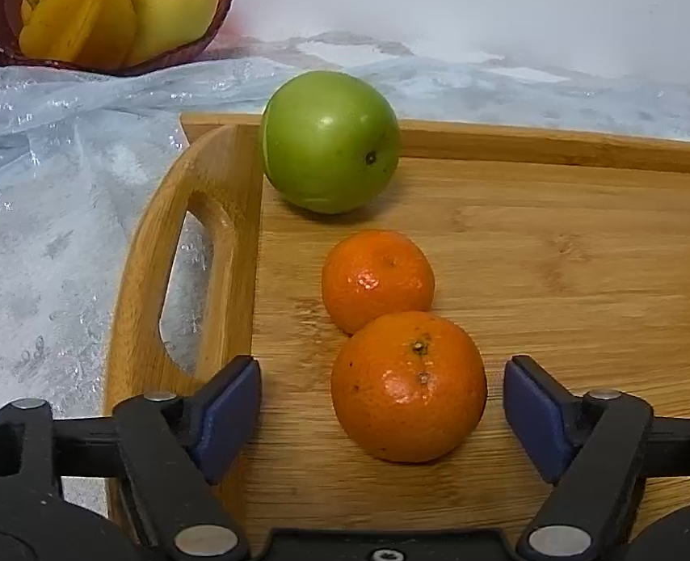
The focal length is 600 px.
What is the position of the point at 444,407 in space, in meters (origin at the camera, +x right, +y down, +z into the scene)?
(0.025, 0.032, 0.148)

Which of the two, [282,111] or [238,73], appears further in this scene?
[238,73]

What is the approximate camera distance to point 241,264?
219mm

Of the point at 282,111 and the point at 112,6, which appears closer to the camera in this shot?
the point at 282,111

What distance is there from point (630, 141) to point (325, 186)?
194mm

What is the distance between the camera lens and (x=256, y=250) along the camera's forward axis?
0.762 feet

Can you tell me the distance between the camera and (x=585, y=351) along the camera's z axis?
20.1cm

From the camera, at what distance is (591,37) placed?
1.968 feet

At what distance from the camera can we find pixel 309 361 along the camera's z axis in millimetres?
193

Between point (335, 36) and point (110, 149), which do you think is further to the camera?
point (335, 36)

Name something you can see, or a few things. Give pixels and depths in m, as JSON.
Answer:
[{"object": "green apple", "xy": [328, 151], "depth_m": 0.224}, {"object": "wooden tray", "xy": [592, 261], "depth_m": 0.243}]

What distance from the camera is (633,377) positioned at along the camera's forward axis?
0.629ft

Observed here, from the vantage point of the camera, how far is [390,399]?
14.8 cm

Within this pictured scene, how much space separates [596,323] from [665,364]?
3.1 centimetres

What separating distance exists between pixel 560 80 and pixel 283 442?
47.4 cm

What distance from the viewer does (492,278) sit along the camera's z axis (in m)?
0.23

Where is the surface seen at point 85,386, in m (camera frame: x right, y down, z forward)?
(-0.085, 0.036, 0.183)

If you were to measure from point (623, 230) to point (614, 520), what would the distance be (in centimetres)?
22.8
